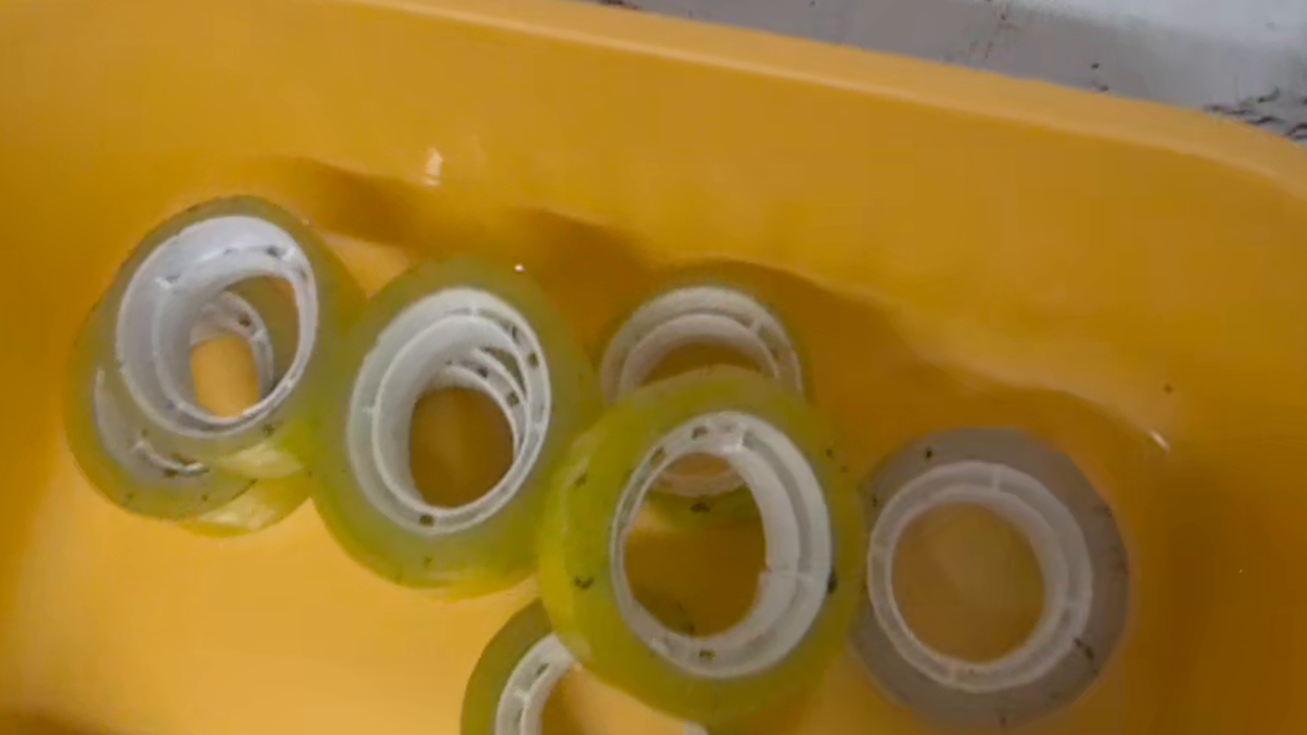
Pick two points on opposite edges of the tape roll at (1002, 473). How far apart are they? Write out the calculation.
Physical size ≈ 4.5 cm
Opposite edges: (982, 725), (1011, 430)
Size in the image = sqrt((1011 - 982)^2 + (725 - 430)^2) = 296 px
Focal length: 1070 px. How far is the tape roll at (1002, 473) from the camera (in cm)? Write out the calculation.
Depth = focal length * physical size / size in the image = 1070 * 4.5 / 296 = 16.3 cm
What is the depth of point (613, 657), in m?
0.162
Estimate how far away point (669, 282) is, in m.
0.191
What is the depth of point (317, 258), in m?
0.183
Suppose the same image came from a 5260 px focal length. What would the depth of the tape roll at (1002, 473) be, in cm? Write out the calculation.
Depth = focal length * physical size / size in the image = 5260 * 4.5 / 296 = 80.0 cm
